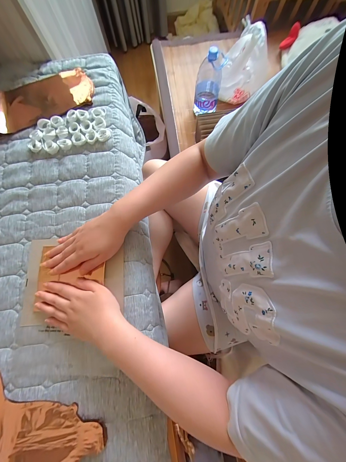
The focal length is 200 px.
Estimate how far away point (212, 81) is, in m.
0.763
